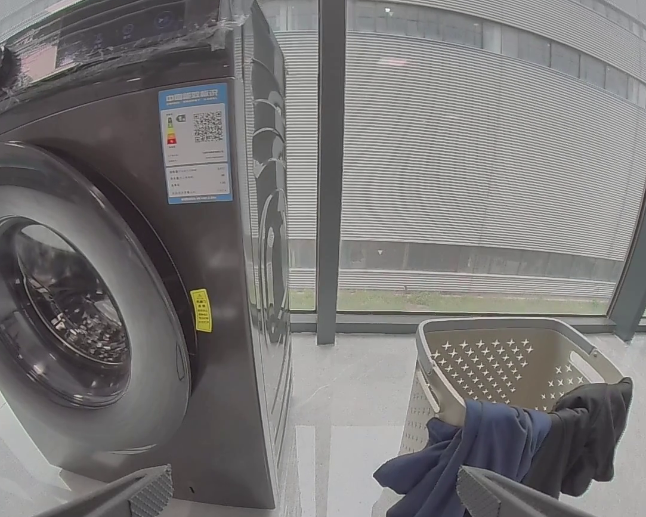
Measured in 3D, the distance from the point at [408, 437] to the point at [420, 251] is 0.738 meters.
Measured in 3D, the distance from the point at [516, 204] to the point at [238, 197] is 1.173 meters.
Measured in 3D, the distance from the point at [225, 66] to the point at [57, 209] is 0.218 meters.
